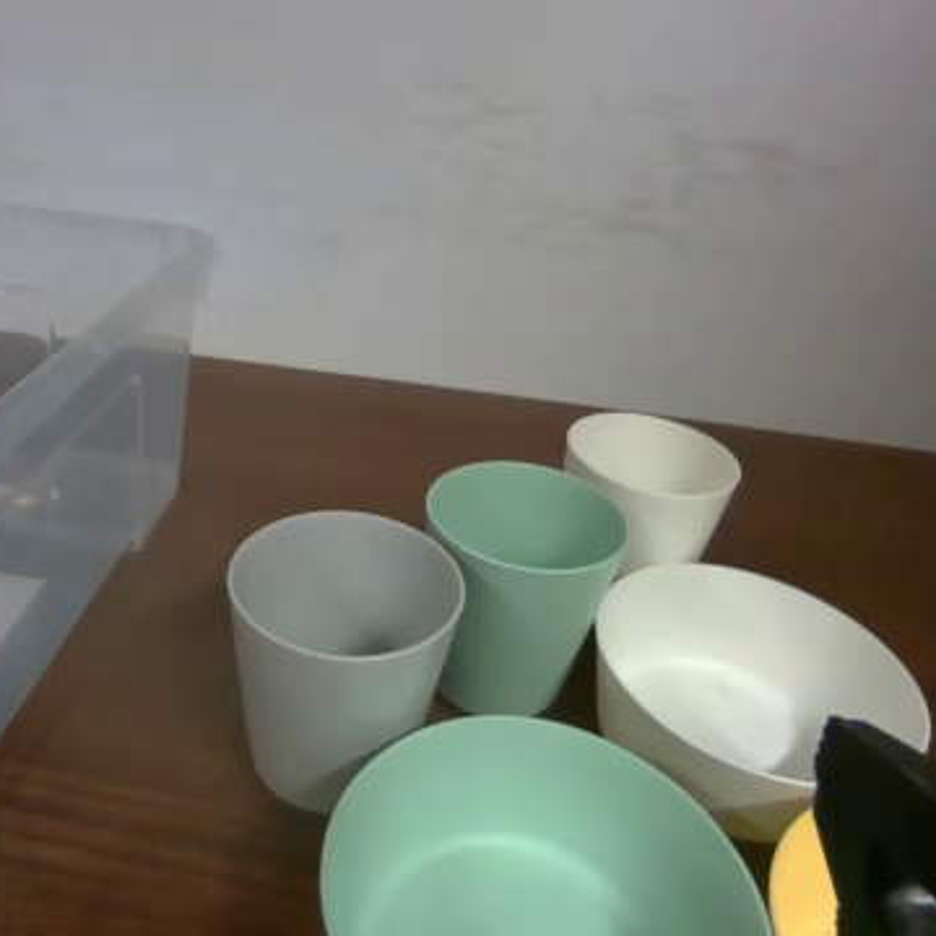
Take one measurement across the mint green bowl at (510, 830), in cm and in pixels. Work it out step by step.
Real size ≈ 11.2 cm
Edge pixels: (328, 826), (716, 826)
Size in the image = 716 - 328 = 388 px
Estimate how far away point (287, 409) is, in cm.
57.0
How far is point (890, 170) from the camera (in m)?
0.53
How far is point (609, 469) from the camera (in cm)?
40.4
